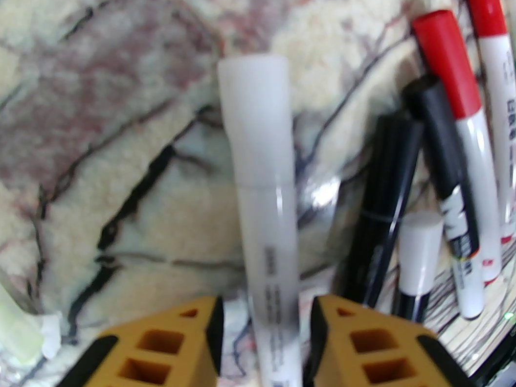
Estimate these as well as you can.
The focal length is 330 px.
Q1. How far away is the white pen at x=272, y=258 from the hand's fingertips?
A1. about 2.1 cm

